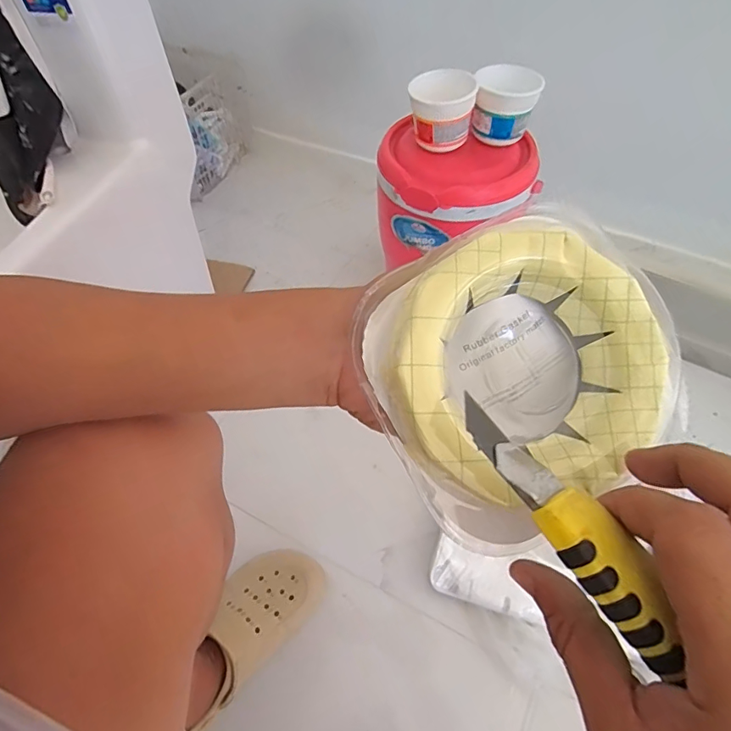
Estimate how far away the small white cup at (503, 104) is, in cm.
67.3
